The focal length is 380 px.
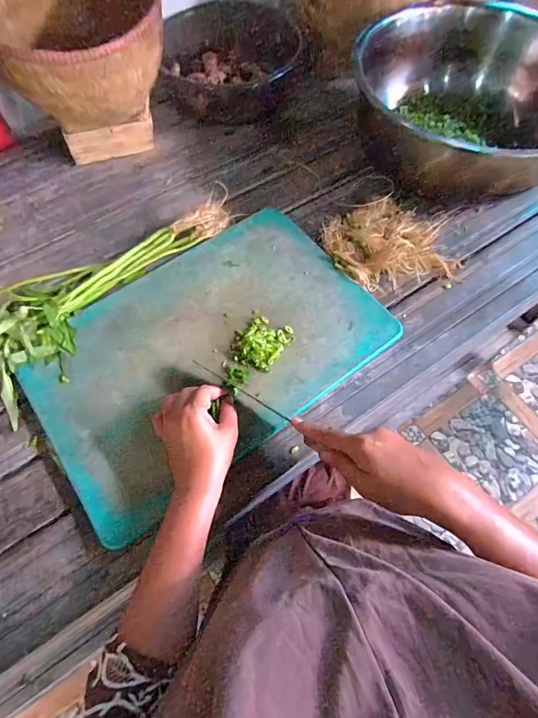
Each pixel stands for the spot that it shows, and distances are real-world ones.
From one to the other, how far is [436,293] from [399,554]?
0.380 metres

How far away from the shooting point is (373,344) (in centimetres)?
50.5

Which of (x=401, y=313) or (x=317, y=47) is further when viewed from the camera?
(x=317, y=47)

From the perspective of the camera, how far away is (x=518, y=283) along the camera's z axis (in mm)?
569

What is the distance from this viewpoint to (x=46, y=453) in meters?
0.462

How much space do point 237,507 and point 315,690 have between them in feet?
0.845

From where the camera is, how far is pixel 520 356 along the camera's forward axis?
1531 millimetres

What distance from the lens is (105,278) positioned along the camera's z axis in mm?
558

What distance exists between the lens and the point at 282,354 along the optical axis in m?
0.497

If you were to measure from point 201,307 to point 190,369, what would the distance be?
0.311 ft

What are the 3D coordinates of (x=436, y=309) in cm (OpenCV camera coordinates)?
(24.0, -7.1, 54.6)

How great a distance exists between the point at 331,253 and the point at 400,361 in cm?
19.0

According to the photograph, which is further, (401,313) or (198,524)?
(401,313)

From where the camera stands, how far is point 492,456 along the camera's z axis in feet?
4.532

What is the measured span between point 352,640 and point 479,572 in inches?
4.38

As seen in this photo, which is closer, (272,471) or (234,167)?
(272,471)

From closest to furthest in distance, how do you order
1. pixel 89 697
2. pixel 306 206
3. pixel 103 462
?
pixel 89 697 < pixel 103 462 < pixel 306 206

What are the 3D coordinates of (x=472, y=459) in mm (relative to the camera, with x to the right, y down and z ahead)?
(738, 365, 1376)

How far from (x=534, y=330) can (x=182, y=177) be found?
1551 millimetres

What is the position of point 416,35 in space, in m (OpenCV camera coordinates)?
(0.238, -0.520, 0.611)

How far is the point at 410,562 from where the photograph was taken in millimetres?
297

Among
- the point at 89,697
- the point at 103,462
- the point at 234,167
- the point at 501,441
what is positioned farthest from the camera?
the point at 501,441

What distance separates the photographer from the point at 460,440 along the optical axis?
55.25 inches
